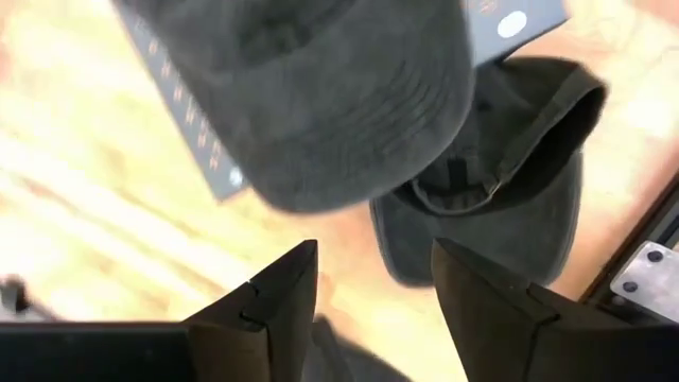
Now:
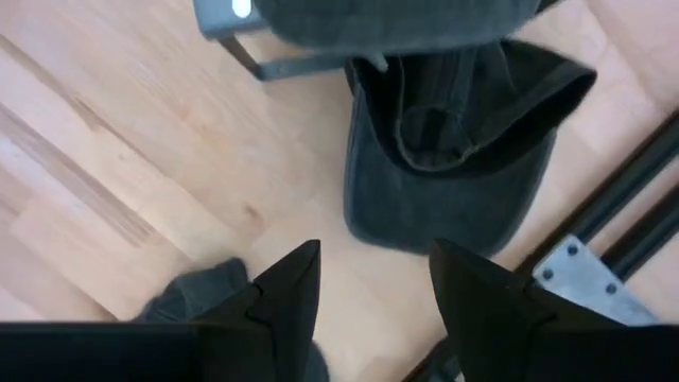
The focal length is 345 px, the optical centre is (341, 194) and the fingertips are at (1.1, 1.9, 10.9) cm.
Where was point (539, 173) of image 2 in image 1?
[575, 192]
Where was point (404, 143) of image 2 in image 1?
[429, 196]
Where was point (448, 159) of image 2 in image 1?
[477, 198]
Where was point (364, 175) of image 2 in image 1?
[400, 237]
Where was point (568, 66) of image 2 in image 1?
[573, 80]
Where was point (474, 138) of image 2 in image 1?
[496, 174]
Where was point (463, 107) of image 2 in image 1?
[476, 149]
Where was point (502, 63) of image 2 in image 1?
[504, 91]
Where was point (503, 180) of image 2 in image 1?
[541, 205]
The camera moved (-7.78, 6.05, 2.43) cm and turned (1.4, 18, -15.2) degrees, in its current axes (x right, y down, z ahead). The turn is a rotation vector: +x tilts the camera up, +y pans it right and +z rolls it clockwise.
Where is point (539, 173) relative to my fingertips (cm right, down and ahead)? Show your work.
In image 1: (575, 192)
Lens distortion: small
Without the rotation = (575, 192) rotated by (-1.4, -18, 15.2) degrees = (435, 240)
Shift in x = 435 - 539 = -104 px
Pixels from centre = 435 - 341 = 94 px
Depth = (focal length * move right - pixels from centre * move ahead) / shift = (345 * (-7.78) - 94 * 2.43) / (-104) = (-2684.1 - 228.42) / (-104) = -2912.52 / (-104) = 28.0 cm
Right of the camera = (x - centre x) * depth / focal length = (539 - 341) * 28.0 / 345 = 16.1 cm
Down from the camera = (y - centre y) * depth / focal length = (173 - 194) * 28.0 / 345 = -1.7 cm
From the fingertips = (right, down, depth) - fingertips = (16.1, -1.7, 28.0) - (1.1, 1.9, 10.9) = (15.0, -3.6, 17.1) cm
Between the fingers? no
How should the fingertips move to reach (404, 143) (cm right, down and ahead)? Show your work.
In image 1: (429, 196)
Lens distortion: small
Without the rotation = (429, 196) rotated by (-1.4, -18, 15.2) degrees = (315, 212)
Shift in x = 315 - 404 = -89 px
Pixels from centre = 315 - 341 = -26 px
Depth = (focal length * move right - pixels from centre * move ahead) / shift = (345 * (-7.78) - (-26) * 2.43) / (-89) = (-2684.1 - (-63.18)) / (-89) = -2620.92 / (-89) = 29.4 cm
Right of the camera = (x - centre x) * depth / focal length = (404 - 341) * 29.4 / 345 = 5.4 cm
Down from the camera = (y - centre y) * depth / focal length = (143 - 194) * 29.4 / 345 = -4.3 cm
From the fingertips = (right, down, depth) - fingertips = (5.4, -4.3, 29.4) - (1.1, 1.9, 10.9) = (4.3, -6.2, 18.5) cm
Between the fingers? no
